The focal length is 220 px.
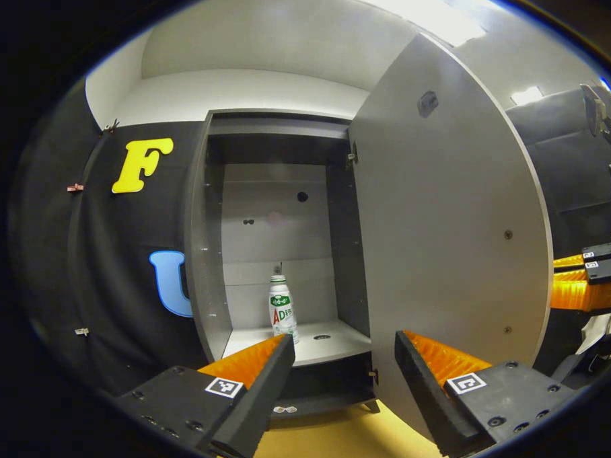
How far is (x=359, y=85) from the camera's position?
169.5 centimetres

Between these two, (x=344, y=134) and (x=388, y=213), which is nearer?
(x=388, y=213)

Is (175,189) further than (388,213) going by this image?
Yes

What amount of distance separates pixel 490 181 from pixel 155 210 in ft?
3.28

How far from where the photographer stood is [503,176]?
13.8cm

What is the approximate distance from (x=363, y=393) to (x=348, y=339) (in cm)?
19.6

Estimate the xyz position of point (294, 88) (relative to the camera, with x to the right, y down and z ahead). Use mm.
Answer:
(-161, -1437, 1564)

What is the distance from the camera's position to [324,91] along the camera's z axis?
163.0 cm

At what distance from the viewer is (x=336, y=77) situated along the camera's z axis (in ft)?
5.27

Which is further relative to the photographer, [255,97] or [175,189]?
[255,97]

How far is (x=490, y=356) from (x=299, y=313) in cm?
57.7

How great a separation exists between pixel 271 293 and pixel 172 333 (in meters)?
0.57

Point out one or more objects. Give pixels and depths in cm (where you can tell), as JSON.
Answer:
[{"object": "pale shelf", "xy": [328, 342], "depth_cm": 45.4}, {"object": "yellow tabletop", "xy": [341, 439]}, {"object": "grey cabinet door", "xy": [449, 231], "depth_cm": 21.8}, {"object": "tall grey cabinet", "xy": [207, 257], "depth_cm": 46.0}, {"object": "green label", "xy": [282, 308], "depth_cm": 47.8}]

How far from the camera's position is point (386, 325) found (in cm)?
35.0

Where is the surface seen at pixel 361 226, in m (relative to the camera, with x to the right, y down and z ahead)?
(0.120, -0.007, 0.450)

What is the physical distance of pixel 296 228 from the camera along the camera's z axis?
683 mm

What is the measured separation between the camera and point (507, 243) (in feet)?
0.46

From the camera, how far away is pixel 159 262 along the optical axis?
27.61 inches
